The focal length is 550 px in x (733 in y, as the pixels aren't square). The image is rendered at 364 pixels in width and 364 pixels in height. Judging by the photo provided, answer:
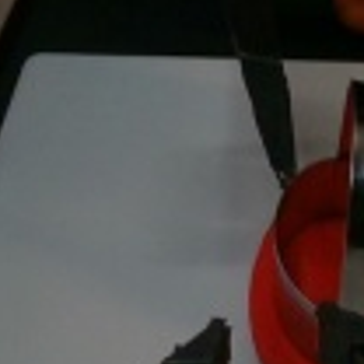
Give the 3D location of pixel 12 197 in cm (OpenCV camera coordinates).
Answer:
(-7.4, 0.6, 25.4)

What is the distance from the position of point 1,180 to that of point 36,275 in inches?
1.90

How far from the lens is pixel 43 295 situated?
0.222 metres

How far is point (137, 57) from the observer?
29.9 centimetres

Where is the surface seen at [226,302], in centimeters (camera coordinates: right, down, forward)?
(1.7, 3.5, 20.8)

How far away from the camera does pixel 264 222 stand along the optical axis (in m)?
0.227

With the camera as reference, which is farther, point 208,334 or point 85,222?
point 85,222

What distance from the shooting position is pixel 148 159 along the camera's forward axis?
0.257 m

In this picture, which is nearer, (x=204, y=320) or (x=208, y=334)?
(x=208, y=334)

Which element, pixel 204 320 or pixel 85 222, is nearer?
pixel 204 320

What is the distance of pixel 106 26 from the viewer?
31.9cm

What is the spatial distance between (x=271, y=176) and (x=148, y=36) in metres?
0.106

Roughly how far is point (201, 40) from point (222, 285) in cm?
12.5

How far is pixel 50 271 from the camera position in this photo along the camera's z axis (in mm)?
229

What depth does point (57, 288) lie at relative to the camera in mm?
223

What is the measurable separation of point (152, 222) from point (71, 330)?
0.048 meters

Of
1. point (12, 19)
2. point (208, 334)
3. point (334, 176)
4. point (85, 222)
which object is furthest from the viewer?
point (12, 19)

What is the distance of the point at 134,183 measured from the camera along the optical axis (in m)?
0.249

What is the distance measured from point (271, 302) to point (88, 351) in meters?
0.069

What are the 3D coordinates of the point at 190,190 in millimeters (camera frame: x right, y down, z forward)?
(4, 3, 243)

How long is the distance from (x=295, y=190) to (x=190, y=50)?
0.417 ft

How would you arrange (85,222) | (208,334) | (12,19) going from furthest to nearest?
(12,19)
(85,222)
(208,334)

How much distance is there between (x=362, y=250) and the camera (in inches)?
6.12
